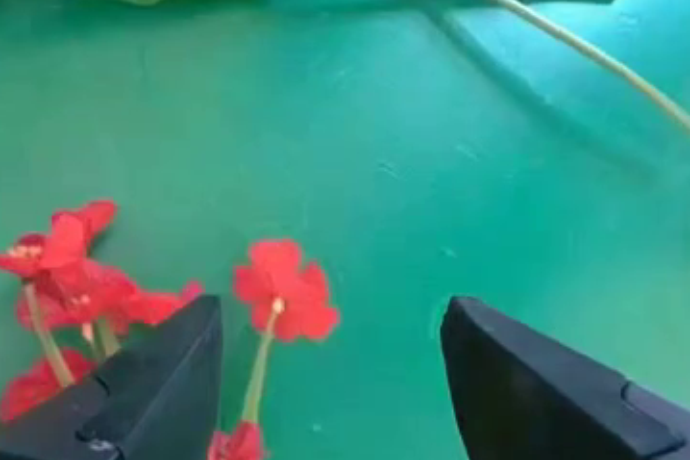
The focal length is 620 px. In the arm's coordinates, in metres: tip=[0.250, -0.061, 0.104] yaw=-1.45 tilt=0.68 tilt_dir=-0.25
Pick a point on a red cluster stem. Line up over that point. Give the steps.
Red cluster stem: at (70, 295)
Spot straight below the gripper: (192, 357)
Offset right in the picture ≈ -0.042 m
Offset up in the picture ≈ 0.017 m
Picture right, in the arm's axes = (cos(yaw), sin(yaw)) = (cos(-1.45), sin(-1.45)) = (0.121, -0.993)
Picture up, in the arm's axes = (-sin(yaw), cos(yaw)) = (0.993, 0.121)
Move = offset right * picture right + offset up * picture up = -0.042 * (0.121, -0.993) + 0.017 * (0.993, 0.121) = (0.012, 0.044) m
New position = tip + move = (0.250, -0.061) + (0.012, 0.044) = (0.262, -0.017) m
Distance to move = sqrt(0.012^2 + 0.044^2) = 0.046 m
Already lined up (within 0.02 m)? 0.046 >= 0.02, so no
